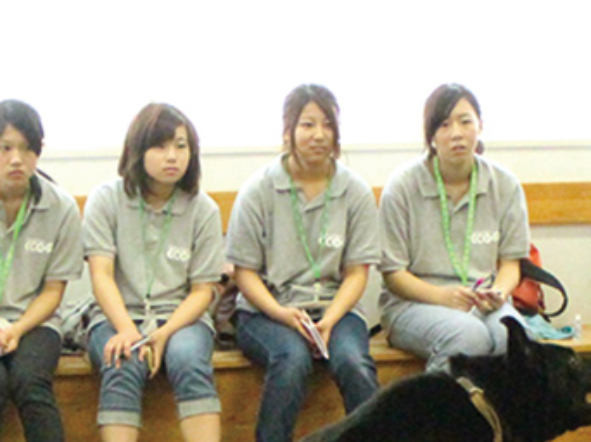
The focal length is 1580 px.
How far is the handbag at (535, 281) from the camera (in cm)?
735.9
